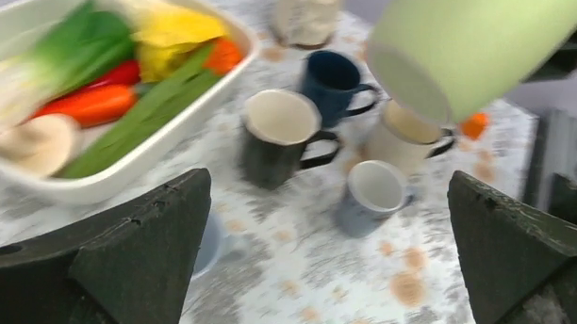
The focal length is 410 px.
1. how far left-right is the floral cloth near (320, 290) relative to the hand
A rough figure will do.
left: 1cm
2. The floral cloth — how far ahead of the fingertips along the approach axis? A rough figure will do.
7cm
